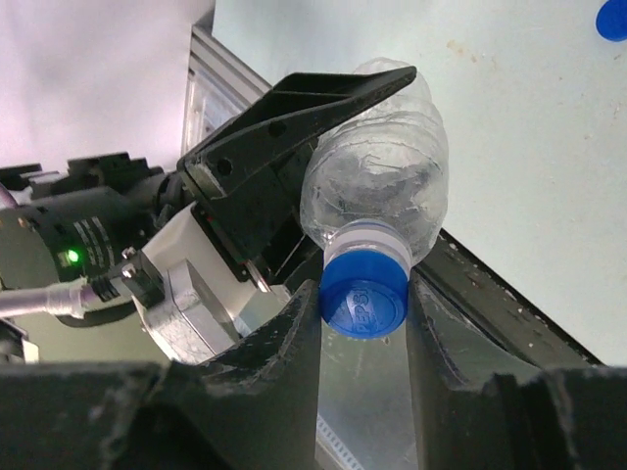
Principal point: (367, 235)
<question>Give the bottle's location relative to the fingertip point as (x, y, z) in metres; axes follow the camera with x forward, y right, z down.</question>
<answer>[0.024, 0.003, -0.031]</answer>
